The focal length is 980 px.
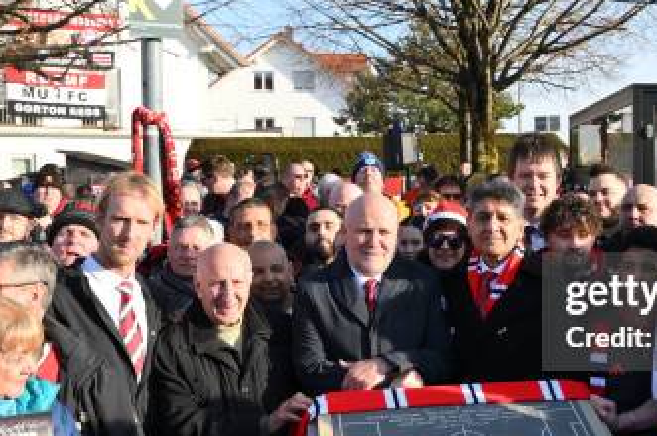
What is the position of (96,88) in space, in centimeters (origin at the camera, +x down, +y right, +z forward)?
(-463, -818, 3550)

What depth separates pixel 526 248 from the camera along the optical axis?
4820mm

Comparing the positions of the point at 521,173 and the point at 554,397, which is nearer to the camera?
the point at 554,397

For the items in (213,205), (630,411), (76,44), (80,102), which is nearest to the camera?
(630,411)

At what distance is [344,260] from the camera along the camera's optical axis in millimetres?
4267

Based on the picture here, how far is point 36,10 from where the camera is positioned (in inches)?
503

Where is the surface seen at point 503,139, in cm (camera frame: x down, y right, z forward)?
(-260, 580, 3201)

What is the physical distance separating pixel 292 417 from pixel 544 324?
1.17 meters

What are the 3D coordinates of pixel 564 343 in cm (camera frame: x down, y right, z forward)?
(54, 101, 413)

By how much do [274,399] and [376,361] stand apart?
0.45m

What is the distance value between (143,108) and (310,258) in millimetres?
1395

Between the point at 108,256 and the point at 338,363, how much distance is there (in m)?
1.10

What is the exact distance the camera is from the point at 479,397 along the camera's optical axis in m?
3.74

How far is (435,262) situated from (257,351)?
1.32 m

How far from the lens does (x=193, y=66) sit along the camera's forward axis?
1537 inches

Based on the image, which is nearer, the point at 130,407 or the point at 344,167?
the point at 130,407

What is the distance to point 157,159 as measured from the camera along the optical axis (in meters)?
6.32

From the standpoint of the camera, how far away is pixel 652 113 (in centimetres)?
1020

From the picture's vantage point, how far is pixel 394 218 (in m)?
4.24

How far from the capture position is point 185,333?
13.3ft

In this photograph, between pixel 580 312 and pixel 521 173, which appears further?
pixel 521 173

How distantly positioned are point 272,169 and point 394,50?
108 inches

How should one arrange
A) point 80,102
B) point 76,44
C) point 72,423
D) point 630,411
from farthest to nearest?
point 80,102 → point 76,44 → point 630,411 → point 72,423
